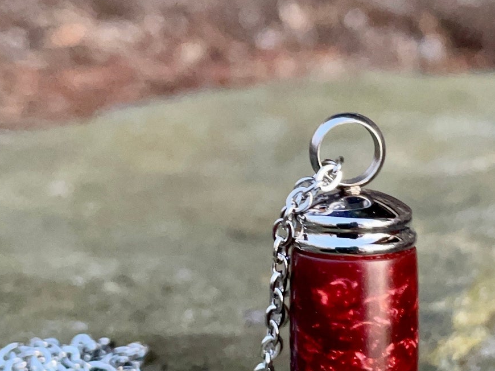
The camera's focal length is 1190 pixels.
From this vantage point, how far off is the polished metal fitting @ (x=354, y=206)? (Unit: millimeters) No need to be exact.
123

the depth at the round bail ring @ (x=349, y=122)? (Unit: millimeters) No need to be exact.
128

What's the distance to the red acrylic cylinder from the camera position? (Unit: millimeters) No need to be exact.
122

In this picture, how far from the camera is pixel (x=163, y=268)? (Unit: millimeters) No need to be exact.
174

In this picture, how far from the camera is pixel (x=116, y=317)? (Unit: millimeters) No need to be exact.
158

